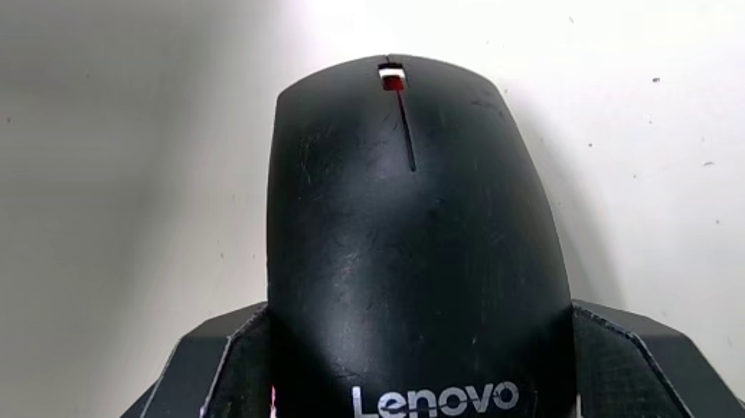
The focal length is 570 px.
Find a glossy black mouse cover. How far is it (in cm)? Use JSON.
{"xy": [421, 300], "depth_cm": 8.7}
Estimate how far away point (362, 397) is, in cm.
8.2
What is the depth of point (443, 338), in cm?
8.4
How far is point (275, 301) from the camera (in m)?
0.096
